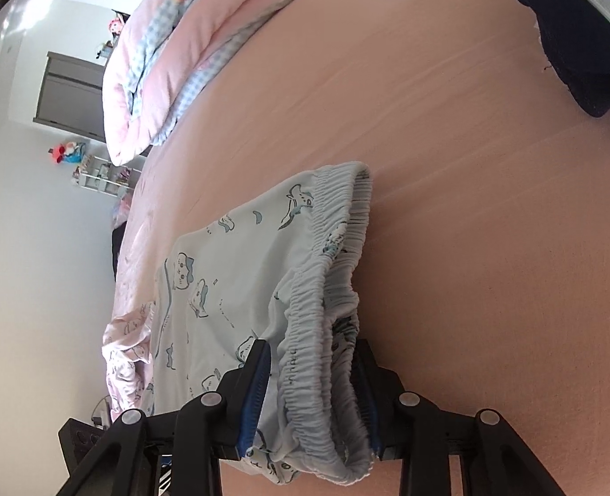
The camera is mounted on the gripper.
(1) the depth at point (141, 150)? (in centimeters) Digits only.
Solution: 76.8
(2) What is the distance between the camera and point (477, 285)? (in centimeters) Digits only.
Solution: 8.7
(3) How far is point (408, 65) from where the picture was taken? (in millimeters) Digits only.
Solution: 142
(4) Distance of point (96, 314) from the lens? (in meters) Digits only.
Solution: 1.661
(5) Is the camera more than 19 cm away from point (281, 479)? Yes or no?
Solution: No
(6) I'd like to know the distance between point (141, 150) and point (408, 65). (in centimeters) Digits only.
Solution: 89.6
